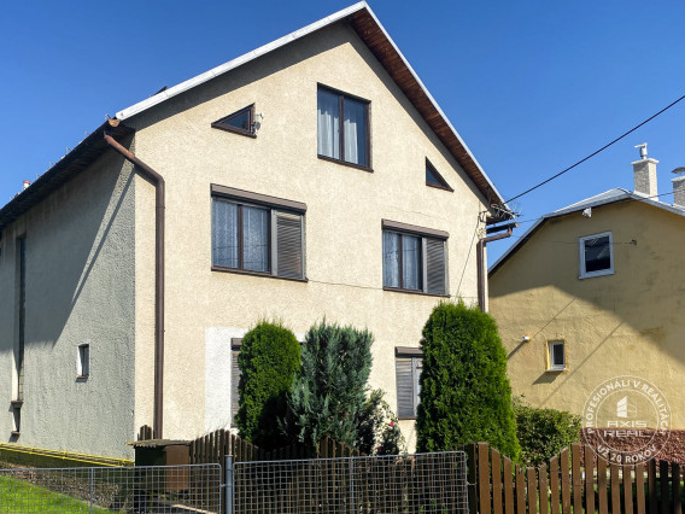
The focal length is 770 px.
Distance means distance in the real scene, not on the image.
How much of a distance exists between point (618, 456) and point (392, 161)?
8873 millimetres

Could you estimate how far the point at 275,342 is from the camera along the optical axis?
38.8ft

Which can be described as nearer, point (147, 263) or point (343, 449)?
point (343, 449)

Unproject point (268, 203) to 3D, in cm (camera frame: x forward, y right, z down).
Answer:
(1367, -132, -96)

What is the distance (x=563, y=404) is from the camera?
66.1 ft

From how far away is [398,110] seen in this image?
53.9 ft

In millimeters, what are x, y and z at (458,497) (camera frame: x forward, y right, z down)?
(8190, 1240, 2564)

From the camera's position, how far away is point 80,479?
33.8 feet

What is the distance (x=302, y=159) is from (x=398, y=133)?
2839mm

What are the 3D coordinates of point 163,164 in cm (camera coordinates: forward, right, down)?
(1239, -290, -149)

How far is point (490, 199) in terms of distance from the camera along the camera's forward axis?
700 inches

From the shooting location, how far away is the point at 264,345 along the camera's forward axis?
11757mm

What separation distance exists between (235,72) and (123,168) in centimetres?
270

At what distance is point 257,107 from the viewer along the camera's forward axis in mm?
13840

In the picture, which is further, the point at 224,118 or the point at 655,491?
the point at 224,118

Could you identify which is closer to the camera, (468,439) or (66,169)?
(468,439)

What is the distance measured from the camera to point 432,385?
372 inches

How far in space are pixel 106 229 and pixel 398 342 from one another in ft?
20.0

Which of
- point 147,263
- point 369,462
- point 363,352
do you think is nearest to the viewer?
point 369,462

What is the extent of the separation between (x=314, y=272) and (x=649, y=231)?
9.04 metres

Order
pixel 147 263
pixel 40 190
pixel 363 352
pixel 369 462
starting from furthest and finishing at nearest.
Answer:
pixel 40 190 → pixel 147 263 → pixel 363 352 → pixel 369 462

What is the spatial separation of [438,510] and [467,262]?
9.49 m

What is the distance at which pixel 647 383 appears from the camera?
18245 mm
